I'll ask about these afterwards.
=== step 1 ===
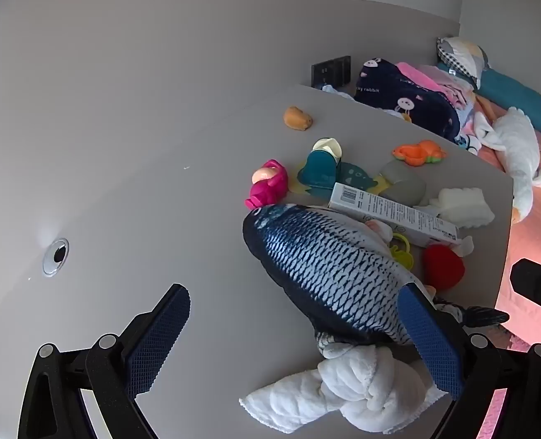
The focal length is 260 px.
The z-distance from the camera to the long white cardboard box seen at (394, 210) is twenty-three centimetres.
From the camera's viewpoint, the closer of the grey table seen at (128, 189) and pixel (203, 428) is pixel (203, 428).
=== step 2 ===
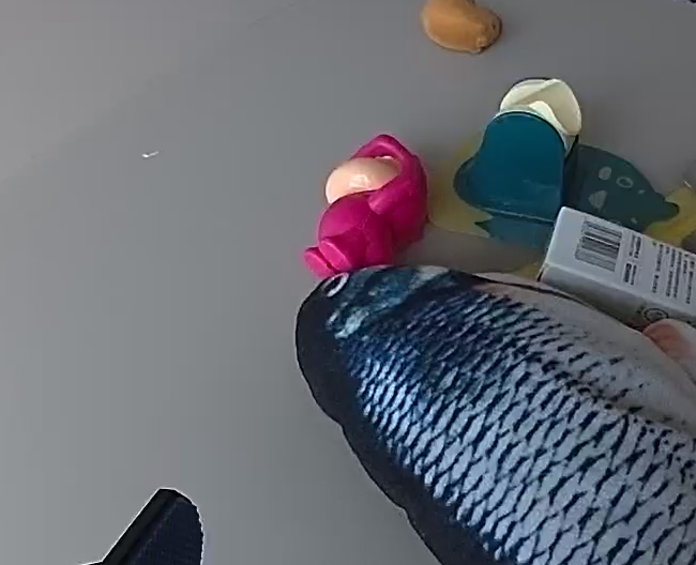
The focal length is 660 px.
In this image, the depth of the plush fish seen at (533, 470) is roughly fifteen centimetres.
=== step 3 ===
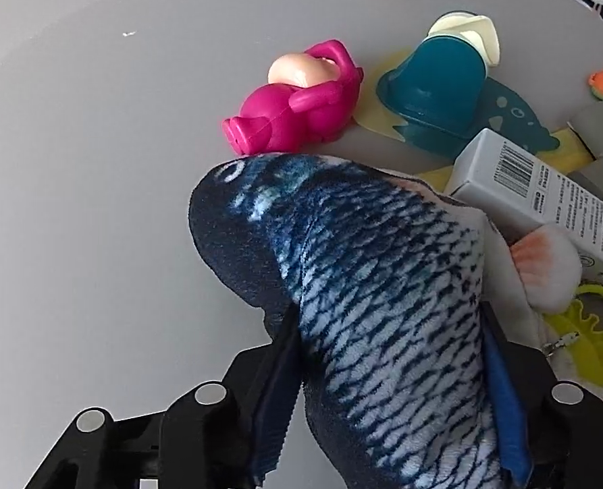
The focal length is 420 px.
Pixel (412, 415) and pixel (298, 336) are three centimetres apart.
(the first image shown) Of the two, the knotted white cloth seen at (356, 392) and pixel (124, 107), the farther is pixel (124, 107).
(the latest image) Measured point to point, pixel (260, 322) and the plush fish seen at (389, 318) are seven centimetres apart.
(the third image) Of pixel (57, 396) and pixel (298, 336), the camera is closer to pixel (298, 336).
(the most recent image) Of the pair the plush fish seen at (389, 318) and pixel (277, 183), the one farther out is pixel (277, 183).
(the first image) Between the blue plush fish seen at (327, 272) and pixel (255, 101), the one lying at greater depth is pixel (255, 101).
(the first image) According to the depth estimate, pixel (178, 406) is sixteen centimetres from the camera.
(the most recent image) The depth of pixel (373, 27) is twenty-three centimetres.
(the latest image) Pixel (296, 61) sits sixteen centimetres from the camera.
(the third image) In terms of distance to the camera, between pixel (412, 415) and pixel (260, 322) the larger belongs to pixel (260, 322).
